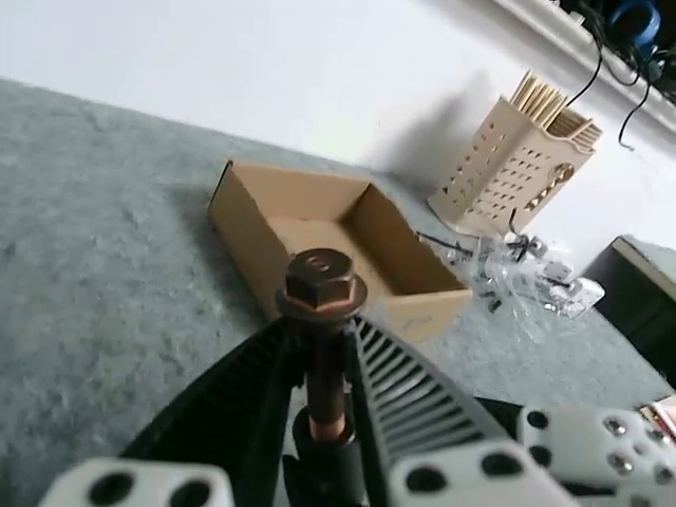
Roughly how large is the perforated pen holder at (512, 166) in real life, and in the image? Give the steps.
True size ≈ 15.3 cm
Opposite edges: (469, 232), (543, 130)
Size in the image = sqrt((543 - 469)^2 + (232 - 130)^2) = 126 px
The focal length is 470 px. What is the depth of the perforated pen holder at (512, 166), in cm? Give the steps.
Depth = focal length * true size / size in the image = 470 * 15.3 / 126 = 57.1 cm
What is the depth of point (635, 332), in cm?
105.9
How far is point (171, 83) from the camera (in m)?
0.45
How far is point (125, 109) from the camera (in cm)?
44.4
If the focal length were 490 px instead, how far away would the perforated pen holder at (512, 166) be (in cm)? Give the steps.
Depth = focal length * true size / size in the image = 490 * 15.3 / 126 = 59.5 cm
